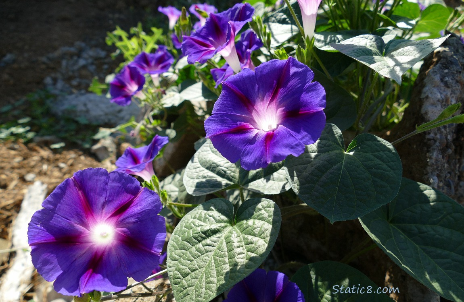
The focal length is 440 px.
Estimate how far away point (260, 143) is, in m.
0.274
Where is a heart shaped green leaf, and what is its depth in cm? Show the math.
Pixel: (387, 53)
Endpoints: (330, 45), (442, 42)
Apparent size = √((442 − 330)² + (45 − 42)²) = 112 px
True size ≈ 7.3 cm
Distance = focal length × true size / apparent size = 440 × 7.3 / 112 = 28.7 cm
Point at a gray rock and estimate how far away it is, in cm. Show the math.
Pixel: (93, 108)
Endpoints: (50, 104), (140, 114)
Apparent size = √((140 − 50)² + (114 − 104)²) = 91 px
True size ≈ 18.4 cm
Distance = focal length × true size / apparent size = 440 × 18.4 / 91 = 89.0 cm
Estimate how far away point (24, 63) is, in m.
1.045
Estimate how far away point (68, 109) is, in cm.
90.0
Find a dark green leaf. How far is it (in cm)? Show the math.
Pixel: (345, 175)
Endpoints: (288, 176), (401, 173)
Apparent size = √((401 − 288)² + (176 − 173)²) = 113 px
True size ≈ 7.2 cm
Distance = focal length × true size / apparent size = 440 × 7.2 / 113 = 28.0 cm
